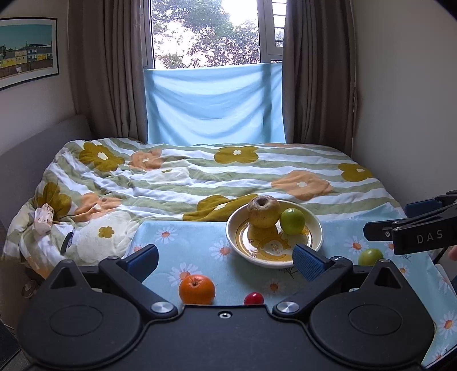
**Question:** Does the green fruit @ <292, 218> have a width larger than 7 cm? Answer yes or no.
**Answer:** no

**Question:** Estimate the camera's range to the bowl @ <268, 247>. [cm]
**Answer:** approximately 40.4 cm

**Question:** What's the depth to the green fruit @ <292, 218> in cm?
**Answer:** approximately 41.0 cm

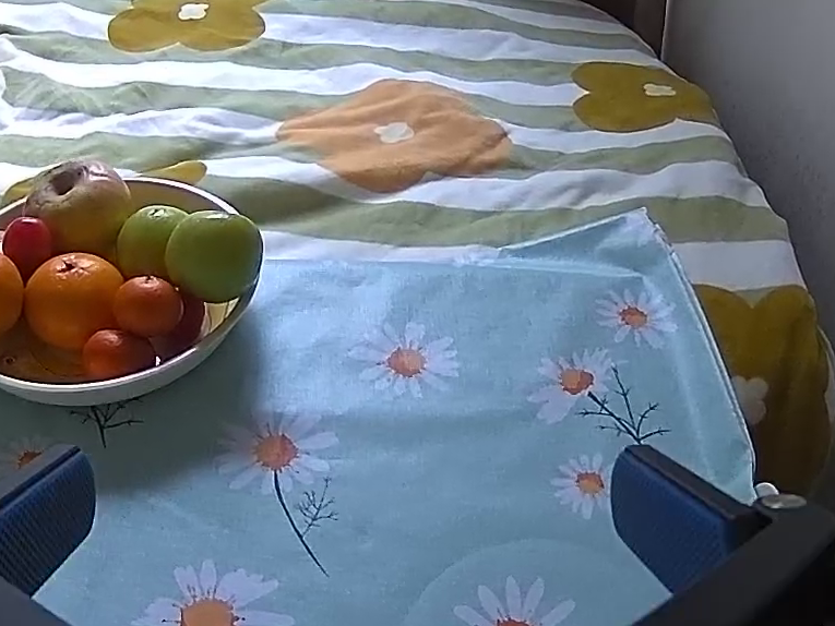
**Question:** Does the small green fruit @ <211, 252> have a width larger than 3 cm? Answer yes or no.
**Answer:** yes

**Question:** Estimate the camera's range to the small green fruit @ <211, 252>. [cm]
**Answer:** approximately 42.6 cm

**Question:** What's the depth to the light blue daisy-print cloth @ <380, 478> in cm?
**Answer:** approximately 39.4 cm

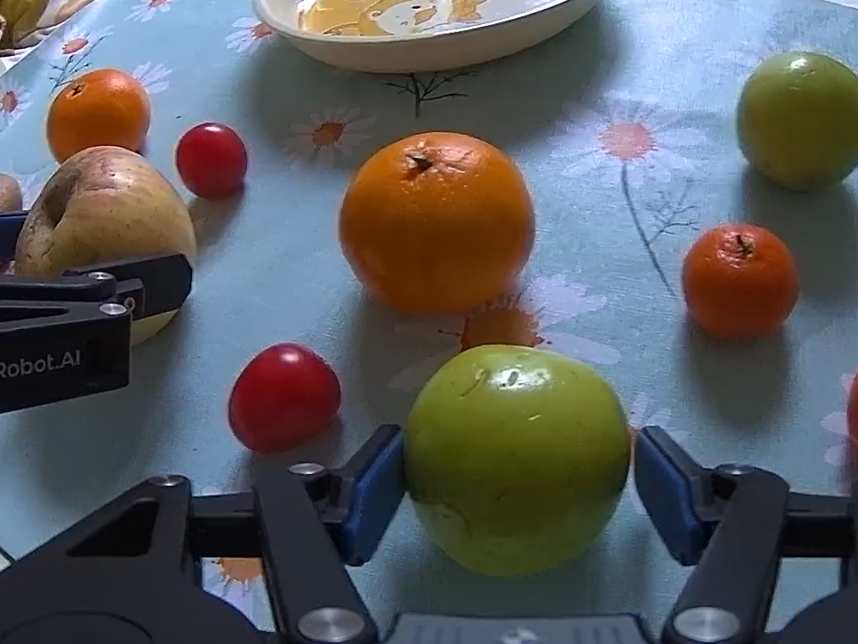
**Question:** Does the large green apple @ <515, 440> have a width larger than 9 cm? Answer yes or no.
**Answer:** no

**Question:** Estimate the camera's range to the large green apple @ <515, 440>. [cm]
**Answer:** approximately 11.6 cm

